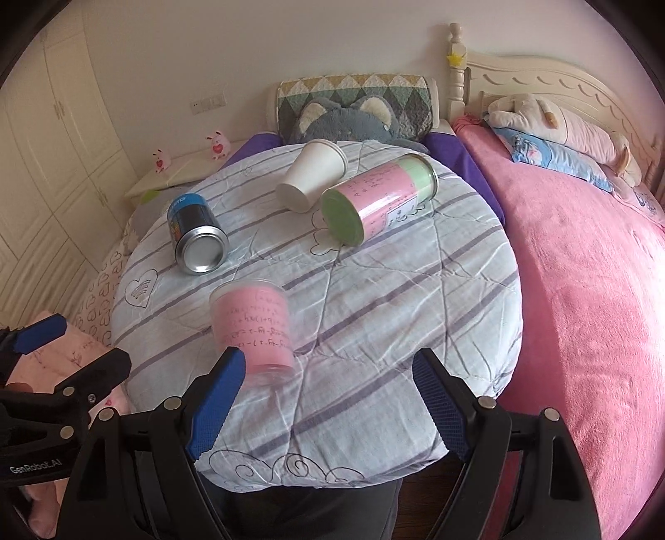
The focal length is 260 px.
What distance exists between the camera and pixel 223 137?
111.3 cm

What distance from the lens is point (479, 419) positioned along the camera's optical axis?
0.064 meters

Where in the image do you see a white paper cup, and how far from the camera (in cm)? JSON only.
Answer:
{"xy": [312, 174], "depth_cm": 30.4}

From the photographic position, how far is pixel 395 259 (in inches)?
9.99

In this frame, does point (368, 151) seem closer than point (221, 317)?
No

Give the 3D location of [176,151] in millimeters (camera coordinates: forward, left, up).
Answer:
(1354, 1032, 910)

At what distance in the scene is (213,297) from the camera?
0.190 meters

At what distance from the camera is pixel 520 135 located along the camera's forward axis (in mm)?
659

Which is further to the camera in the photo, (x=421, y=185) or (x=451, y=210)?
(x=451, y=210)

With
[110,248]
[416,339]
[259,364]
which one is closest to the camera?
[259,364]

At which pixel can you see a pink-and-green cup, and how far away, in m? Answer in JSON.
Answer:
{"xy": [377, 199], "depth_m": 0.237}

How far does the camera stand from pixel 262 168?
1.430 feet

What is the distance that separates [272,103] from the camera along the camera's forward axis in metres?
0.926

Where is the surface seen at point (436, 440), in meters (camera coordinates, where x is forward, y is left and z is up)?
(0.152, -0.081, -0.116)

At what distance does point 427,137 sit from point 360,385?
0.984 metres

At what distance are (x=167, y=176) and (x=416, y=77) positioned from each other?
1425 mm

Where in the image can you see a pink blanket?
(582, 269)

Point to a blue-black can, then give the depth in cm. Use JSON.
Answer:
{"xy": [196, 233], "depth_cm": 24.4}

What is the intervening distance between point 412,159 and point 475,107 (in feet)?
3.522

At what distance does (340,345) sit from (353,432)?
72 mm

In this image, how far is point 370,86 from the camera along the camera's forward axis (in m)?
0.824
